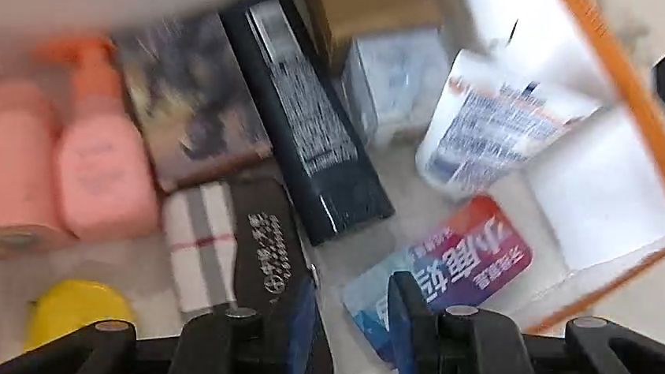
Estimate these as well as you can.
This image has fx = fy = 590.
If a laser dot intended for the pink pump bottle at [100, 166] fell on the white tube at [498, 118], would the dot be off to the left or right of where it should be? right
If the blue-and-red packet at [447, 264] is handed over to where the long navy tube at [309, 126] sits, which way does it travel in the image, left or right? left
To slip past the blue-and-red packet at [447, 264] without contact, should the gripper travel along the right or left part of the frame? left
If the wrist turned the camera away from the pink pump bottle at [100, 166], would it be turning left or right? right
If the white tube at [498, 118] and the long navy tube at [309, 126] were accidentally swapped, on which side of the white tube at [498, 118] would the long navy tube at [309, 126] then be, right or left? right
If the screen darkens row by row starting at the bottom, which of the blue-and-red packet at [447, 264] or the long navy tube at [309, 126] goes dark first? the blue-and-red packet
